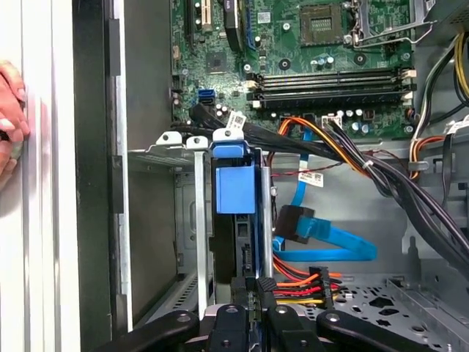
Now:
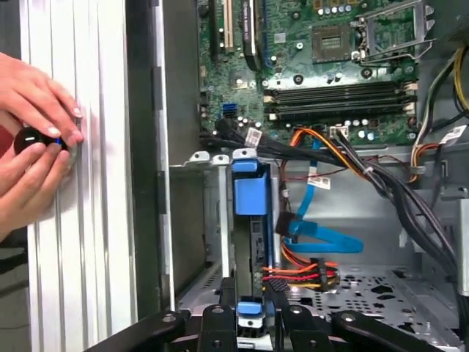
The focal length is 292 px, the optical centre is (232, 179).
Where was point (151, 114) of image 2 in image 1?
[104, 80]
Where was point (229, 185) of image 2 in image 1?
[207, 177]
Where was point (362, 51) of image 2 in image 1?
[355, 35]
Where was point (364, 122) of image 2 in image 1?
[358, 112]
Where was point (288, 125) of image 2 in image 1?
[273, 114]
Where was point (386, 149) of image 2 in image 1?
[381, 144]
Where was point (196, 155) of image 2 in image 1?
[165, 136]
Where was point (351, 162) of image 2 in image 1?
[348, 155]
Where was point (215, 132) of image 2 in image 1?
[189, 121]
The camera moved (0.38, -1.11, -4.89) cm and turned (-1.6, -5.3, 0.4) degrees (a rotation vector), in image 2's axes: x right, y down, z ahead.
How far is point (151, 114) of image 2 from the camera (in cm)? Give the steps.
In image 1: (104, 80)
Lens distortion: small
Corrected for the turn = (104, 80) rotated by (1.6, 5.3, -0.4) degrees = (133, 75)
Shift in y = 75 - 114 = -39 px
Pixels from centre = 75 - 179 = -104 px
Depth = (focal length * move down - pixels from centre * move ahead) / shift = (292 * (-1.11) - (-104) * (-4.89)) / (-39) = (-324.12 - 508.56) / (-39) = -832.68 / (-39) = 21.4 cm
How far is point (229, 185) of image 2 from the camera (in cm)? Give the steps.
In image 1: (207, 177)
Lens distortion: small
Corrected for the turn = (207, 177) rotated by (1.6, 5.3, -0.4) degrees = (234, 169)
Shift in y = 169 - 185 = -16 px
Pixels from centre = 169 - 179 = -10 px
Depth = (focal length * move down - pixels from centre * move ahead) / shift = (292 * (-1.11) - (-10) * (-4.89)) / (-16) = (-324.12 - 48.9) / (-16) = -373.02 / (-16) = 23.3 cm
